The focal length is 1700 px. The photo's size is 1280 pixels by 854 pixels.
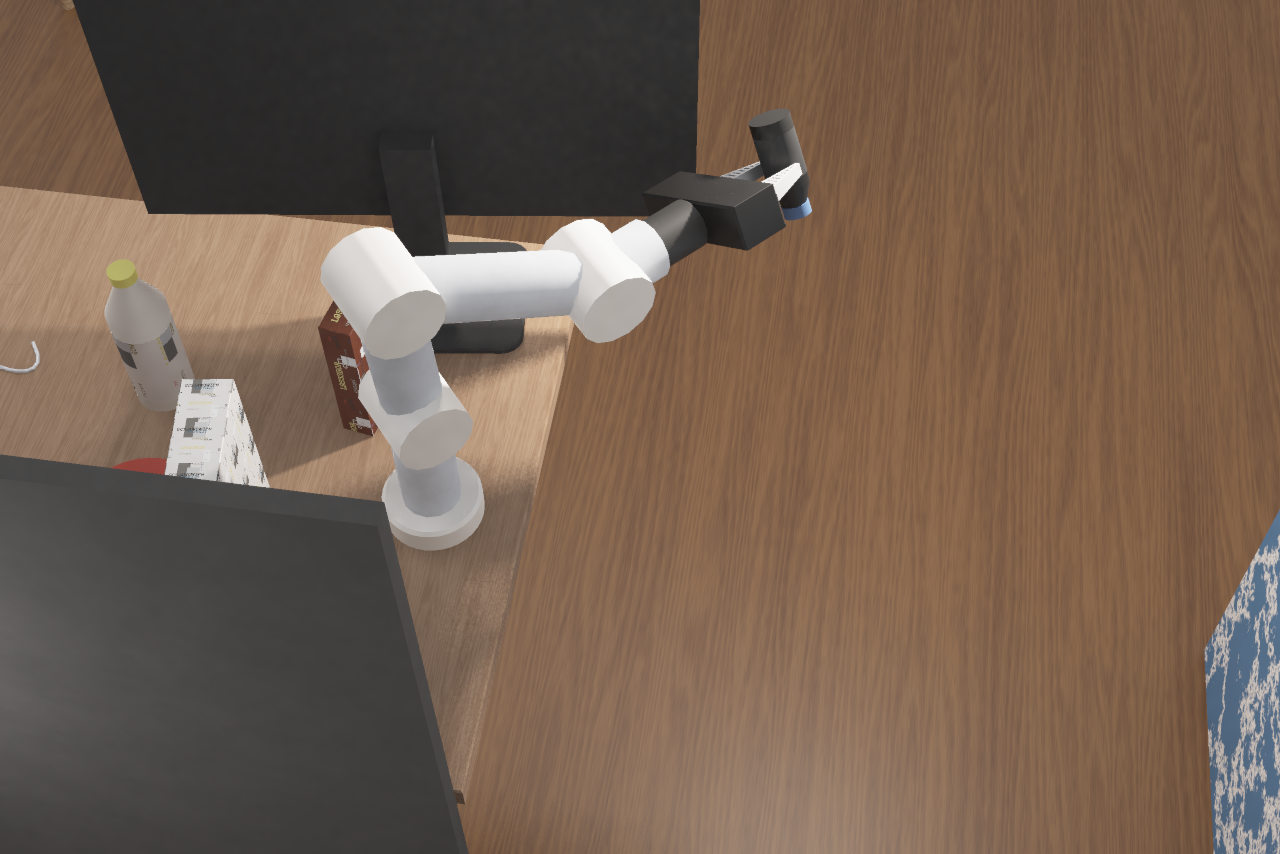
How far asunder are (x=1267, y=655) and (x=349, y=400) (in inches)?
53.56

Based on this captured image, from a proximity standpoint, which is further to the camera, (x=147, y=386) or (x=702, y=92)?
(x=702, y=92)

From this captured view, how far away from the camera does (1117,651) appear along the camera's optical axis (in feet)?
9.08

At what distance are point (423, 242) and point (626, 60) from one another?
1.118 ft

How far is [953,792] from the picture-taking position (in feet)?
8.62

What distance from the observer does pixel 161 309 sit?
72.72 inches

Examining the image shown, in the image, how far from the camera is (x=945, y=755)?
104.86 inches

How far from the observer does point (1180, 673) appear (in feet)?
9.00

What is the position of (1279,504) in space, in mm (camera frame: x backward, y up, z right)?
(-2931, -134, 1102)

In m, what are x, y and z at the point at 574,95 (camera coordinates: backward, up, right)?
(-1.771, 0.345, -0.068)

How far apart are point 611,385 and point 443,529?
4.290 feet

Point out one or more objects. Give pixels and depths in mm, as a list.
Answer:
- monitor [402, 111]: 1794 mm

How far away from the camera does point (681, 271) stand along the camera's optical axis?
325.7cm

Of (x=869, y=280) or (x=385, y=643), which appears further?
(x=869, y=280)

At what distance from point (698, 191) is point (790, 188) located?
106 mm

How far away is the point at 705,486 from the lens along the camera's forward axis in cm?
296.6

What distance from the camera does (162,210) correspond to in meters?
1.92
